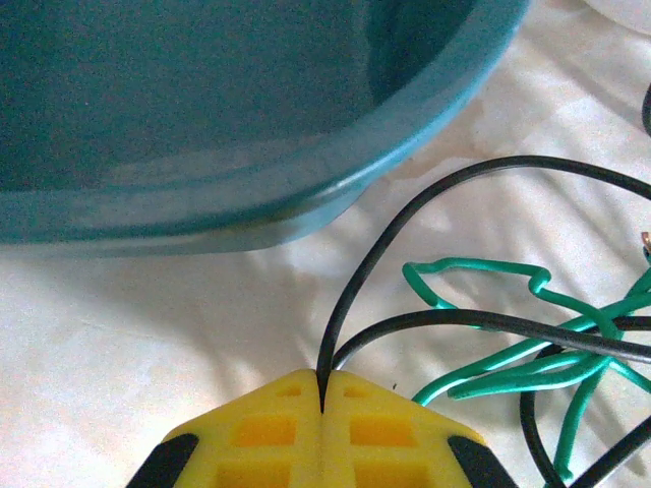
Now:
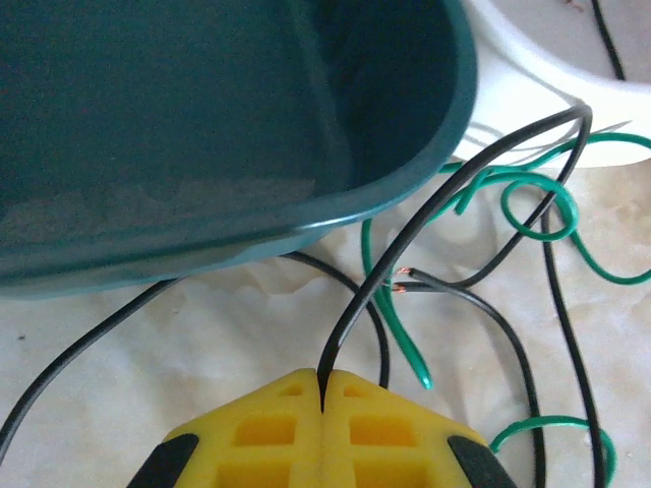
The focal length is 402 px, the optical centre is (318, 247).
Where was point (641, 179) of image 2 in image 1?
out of view
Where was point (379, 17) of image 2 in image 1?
out of view
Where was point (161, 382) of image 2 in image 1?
[273, 281]
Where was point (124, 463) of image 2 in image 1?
[240, 366]
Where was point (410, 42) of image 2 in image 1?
out of view
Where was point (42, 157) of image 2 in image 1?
[130, 44]
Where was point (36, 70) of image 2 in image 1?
out of view
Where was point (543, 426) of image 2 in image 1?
out of view
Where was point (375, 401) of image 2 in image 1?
on the gripper
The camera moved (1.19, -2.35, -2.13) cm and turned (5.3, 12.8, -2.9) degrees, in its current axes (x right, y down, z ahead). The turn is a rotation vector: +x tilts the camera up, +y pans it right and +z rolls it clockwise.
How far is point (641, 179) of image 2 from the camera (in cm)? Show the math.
In image 1: out of view, so can't triangulate
Depth by eye: about 19.1 cm
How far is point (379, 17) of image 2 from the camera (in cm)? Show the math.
In image 1: out of view, so can't triangulate
Depth by eye: about 12.4 cm
